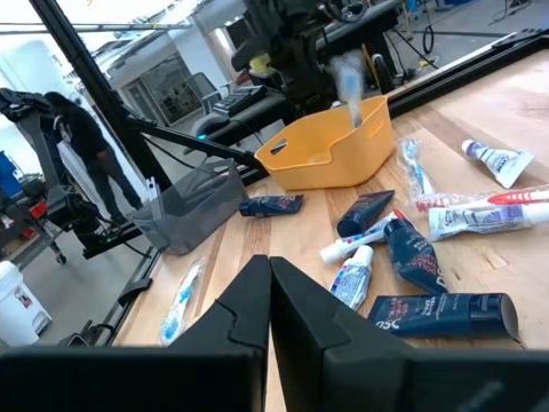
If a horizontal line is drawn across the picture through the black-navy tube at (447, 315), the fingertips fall above it.
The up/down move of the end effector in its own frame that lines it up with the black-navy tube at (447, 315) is 10 centimeters down.
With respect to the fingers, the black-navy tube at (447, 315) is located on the right.
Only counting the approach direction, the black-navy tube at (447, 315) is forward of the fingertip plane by 11 centimeters.
